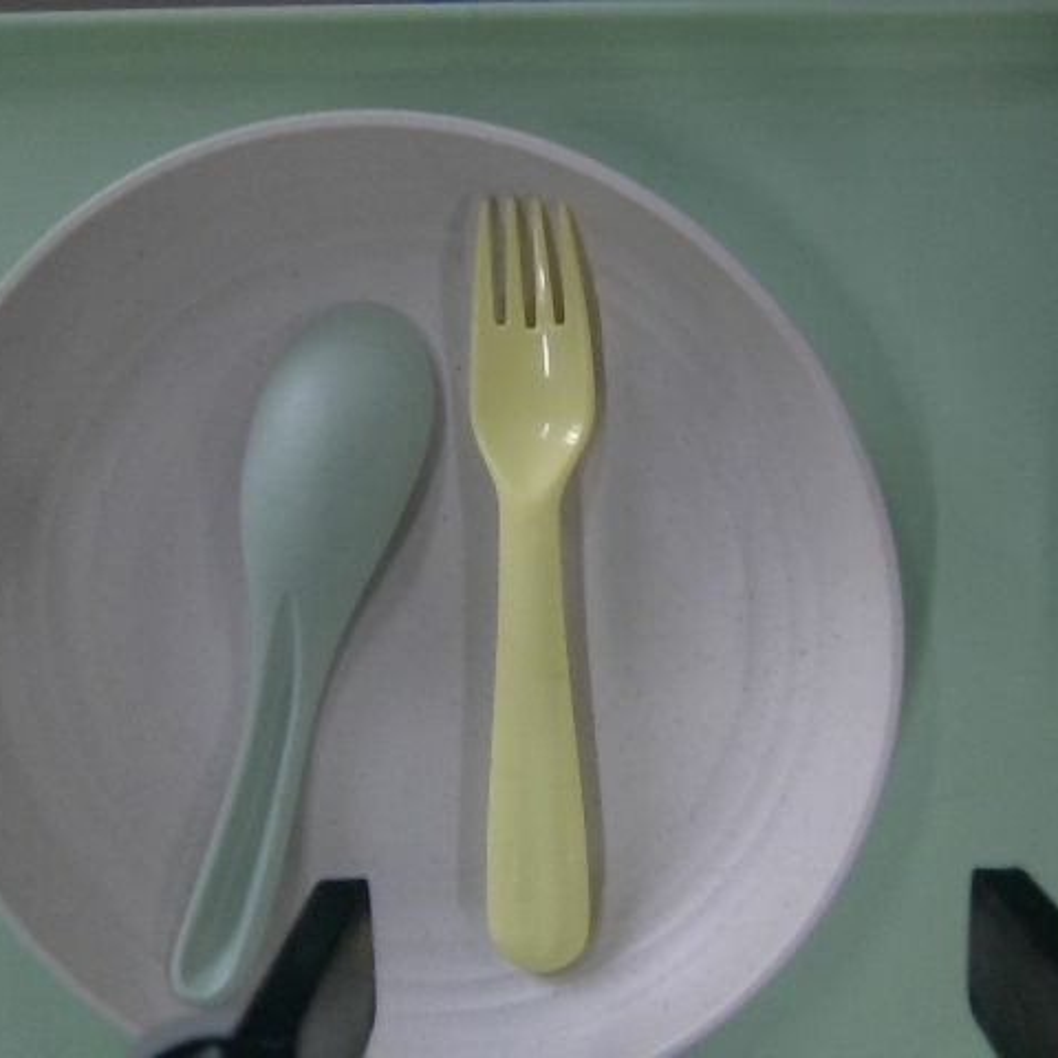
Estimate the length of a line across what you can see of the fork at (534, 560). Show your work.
Real span ≈ 16.4 cm
Edge pixels: (534, 199), (534, 973)
Apparent span = 973 - 199 = 774 px
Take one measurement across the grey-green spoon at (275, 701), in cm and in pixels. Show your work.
Real span ≈ 15.6 cm
Edge pixels: (201, 998), (374, 306)
Apparent span = √((374 - 201)² + (998 - 306)²) = 713 px
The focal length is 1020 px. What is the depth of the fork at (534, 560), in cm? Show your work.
Depth = focal length × real span / apparent span = 1020 × 16.4 / 774 = 21.6 cm
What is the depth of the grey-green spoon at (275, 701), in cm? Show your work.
Depth = focal length × real span / apparent span = 1020 × 15.6 / 713 = 22.3 cm
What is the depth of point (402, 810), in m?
0.229
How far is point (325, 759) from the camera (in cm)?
22.8
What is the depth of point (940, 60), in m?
0.202
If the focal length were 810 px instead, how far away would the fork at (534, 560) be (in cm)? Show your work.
Depth = focal length × real span / apparent span = 810 × 16.4 / 774 = 17.2 cm
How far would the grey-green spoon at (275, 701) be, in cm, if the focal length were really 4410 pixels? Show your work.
Depth = focal length × real span / apparent span = 4410 × 15.6 / 713 = 96.5 cm
